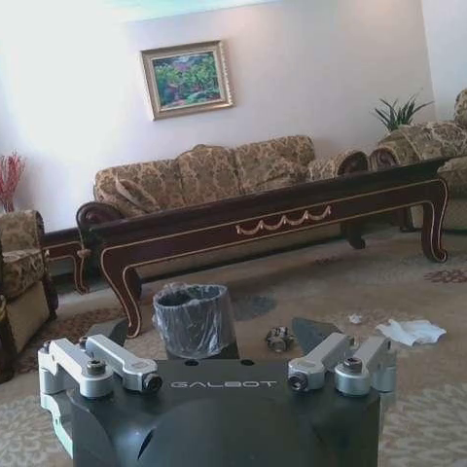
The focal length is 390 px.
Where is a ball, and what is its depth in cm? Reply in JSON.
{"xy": [277, 341], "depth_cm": 122.7}
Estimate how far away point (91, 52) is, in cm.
353.1
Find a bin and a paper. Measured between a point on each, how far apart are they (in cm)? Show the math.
Bin: pixel (192, 319), depth: about 104.6 cm
Paper: pixel (409, 332), depth: about 116.3 cm
Difference across the image: about 66.5 cm
Depth difference = 116.3 - 104.6 = 11.7 cm
Total distance = sqrt(difference across the image^2 + depth difference^2) = sqrt(66.5^2 + 11.7^2) = 67.5 cm
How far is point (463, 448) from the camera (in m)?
0.689
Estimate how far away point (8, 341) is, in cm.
147.8
